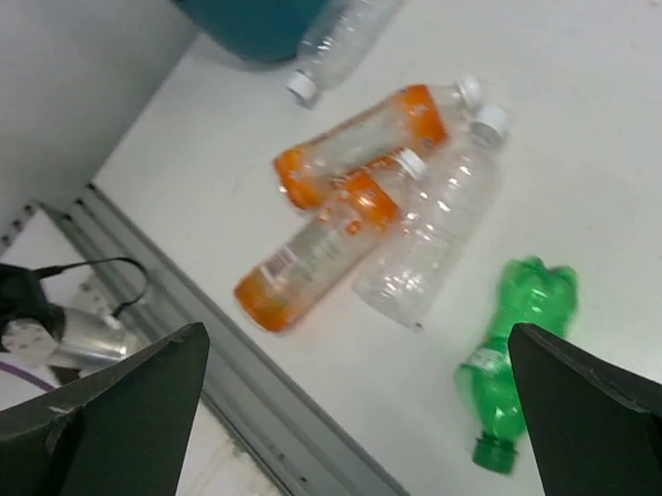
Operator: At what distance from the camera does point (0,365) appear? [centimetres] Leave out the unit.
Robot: 71.3
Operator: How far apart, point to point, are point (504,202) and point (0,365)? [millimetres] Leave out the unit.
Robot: 694
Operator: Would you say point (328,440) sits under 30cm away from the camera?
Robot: no
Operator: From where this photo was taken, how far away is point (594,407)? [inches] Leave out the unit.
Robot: 3.6
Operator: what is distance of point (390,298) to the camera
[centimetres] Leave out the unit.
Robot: 47.3
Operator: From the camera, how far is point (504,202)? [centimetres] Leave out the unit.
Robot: 45.2
